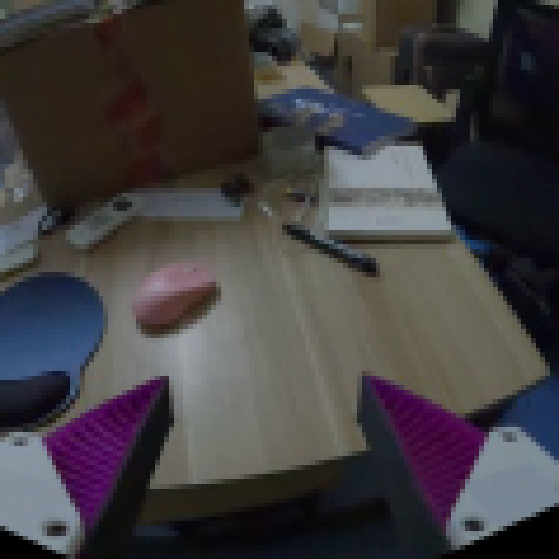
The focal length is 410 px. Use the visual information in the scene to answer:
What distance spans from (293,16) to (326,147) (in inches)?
126.41

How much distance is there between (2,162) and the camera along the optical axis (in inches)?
25.30

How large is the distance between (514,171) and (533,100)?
29.5 cm

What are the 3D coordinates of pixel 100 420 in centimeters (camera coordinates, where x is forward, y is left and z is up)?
(11.9, 5.6, -4.7)

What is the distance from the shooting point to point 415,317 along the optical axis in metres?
0.446

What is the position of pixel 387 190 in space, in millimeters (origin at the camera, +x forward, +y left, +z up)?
(593, -164, 130)

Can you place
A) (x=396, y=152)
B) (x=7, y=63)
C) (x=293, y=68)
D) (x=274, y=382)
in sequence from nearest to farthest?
(x=274, y=382) → (x=7, y=63) → (x=396, y=152) → (x=293, y=68)

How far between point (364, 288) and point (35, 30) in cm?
59.8

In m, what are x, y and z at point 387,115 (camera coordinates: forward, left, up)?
(0.785, -0.229, 0.334)

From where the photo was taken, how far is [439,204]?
1.838 feet

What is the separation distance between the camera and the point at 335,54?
273.4 cm

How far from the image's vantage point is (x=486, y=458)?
0.301 feet

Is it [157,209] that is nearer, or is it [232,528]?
[157,209]

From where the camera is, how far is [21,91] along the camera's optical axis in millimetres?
495

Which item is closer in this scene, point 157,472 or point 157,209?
point 157,472

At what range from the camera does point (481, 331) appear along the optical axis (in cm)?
41.9

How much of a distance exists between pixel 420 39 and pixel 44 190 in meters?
1.710

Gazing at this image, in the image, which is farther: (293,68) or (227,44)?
(293,68)

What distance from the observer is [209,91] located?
610mm

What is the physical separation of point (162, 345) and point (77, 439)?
0.351 meters

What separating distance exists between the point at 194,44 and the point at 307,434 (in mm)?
556

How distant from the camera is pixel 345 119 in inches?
29.78

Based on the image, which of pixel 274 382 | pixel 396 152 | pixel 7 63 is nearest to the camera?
pixel 274 382
